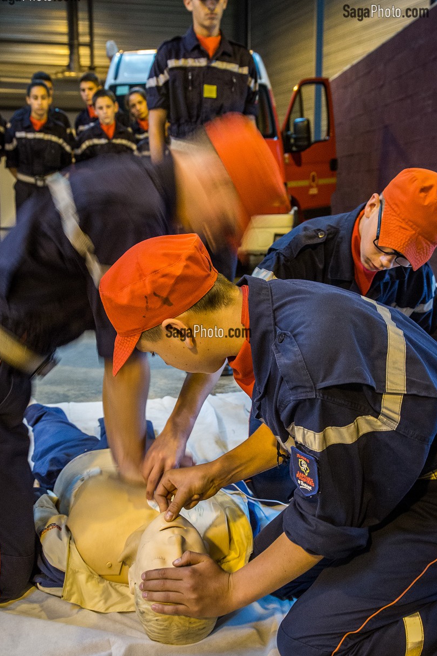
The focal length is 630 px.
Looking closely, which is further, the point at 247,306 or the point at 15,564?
the point at 15,564

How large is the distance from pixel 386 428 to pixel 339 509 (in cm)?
20

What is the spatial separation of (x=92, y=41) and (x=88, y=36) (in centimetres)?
16

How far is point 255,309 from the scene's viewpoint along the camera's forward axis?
1372 mm

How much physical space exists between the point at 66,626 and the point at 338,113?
8887mm

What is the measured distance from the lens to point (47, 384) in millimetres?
3821

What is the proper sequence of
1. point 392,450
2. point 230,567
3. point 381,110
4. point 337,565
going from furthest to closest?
point 381,110
point 230,567
point 337,565
point 392,450

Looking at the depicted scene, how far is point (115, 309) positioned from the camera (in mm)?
1385

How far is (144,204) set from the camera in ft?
5.31

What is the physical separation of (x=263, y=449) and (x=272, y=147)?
4.54 meters

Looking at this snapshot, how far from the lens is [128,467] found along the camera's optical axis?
1.92 meters

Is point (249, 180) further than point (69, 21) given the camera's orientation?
No

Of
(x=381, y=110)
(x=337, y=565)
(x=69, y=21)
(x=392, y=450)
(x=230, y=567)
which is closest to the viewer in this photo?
(x=392, y=450)

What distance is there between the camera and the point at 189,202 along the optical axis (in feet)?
5.59

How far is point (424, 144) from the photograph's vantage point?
6.53 m

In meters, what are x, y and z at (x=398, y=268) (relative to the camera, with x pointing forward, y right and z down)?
(2.31, 0.66, -0.22)

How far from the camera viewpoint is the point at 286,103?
40.5 feet

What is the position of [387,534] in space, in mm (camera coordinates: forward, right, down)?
(1584, 425, 521)

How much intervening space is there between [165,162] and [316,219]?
0.86 meters

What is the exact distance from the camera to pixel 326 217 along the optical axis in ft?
7.78

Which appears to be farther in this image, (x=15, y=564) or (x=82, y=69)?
(x=82, y=69)

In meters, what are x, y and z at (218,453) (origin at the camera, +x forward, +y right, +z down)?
(2.83, 0.00, 0.57)

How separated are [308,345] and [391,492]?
1.29ft
